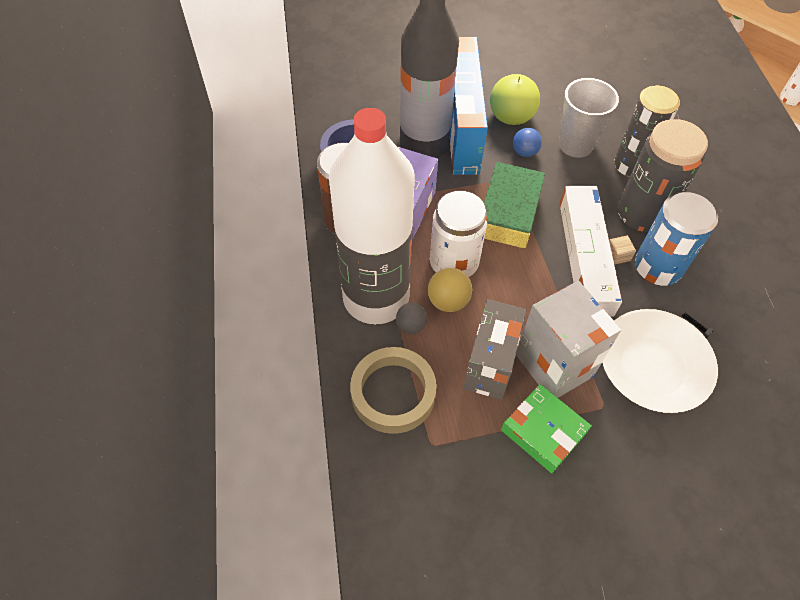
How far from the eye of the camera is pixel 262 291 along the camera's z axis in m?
1.63

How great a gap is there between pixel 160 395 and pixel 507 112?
69.1 centimetres

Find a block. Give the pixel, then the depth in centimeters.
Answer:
[622, 249], 91.2 centimeters

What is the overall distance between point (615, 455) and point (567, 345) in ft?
0.54

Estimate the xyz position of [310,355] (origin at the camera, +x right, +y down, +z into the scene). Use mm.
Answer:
(-203, 126, 1546)

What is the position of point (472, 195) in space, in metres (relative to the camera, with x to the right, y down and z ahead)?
(0.090, -0.130, 0.844)

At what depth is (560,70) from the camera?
113.5 cm

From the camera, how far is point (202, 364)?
4.595ft

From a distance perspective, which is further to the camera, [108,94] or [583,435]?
[108,94]

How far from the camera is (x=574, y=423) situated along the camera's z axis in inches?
30.72

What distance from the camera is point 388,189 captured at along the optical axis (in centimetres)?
67.0

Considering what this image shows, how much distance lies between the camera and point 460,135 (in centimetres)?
94.3

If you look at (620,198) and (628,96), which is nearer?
(620,198)

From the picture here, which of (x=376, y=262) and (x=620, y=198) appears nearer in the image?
(x=376, y=262)

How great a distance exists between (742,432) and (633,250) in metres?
0.26

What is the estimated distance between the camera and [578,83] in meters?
0.98

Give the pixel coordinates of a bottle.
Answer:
[373,220]

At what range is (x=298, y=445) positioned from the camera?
56.52 inches

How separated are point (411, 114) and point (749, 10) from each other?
1406mm
